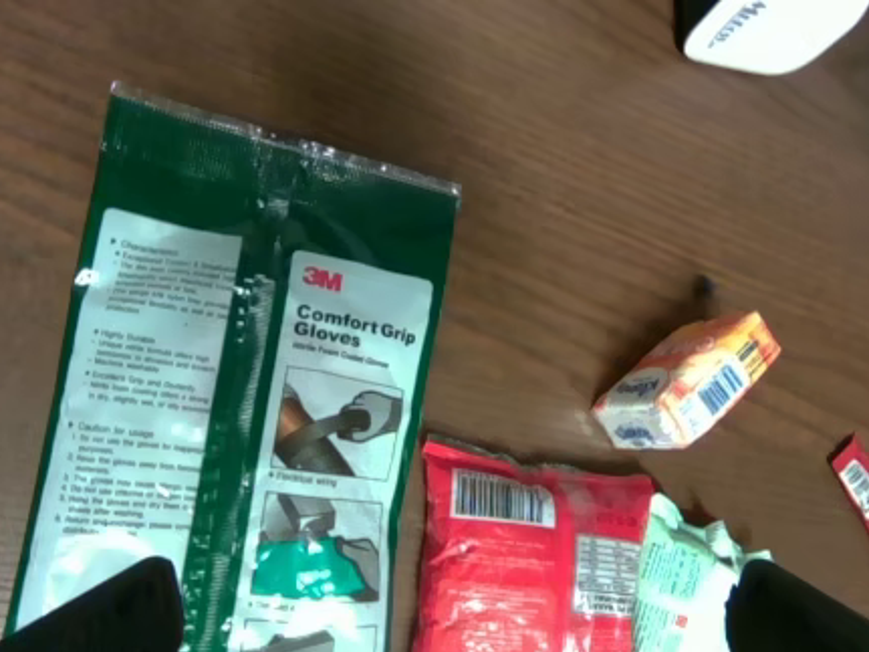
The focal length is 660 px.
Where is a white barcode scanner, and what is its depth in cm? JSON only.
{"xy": [757, 37], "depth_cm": 34.3}
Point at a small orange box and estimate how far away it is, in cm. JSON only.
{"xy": [690, 380], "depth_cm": 27.7}
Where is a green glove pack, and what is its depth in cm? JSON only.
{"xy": [259, 279], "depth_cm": 25.3}
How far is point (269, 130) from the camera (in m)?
0.273
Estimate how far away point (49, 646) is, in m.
0.068
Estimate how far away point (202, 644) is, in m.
0.236
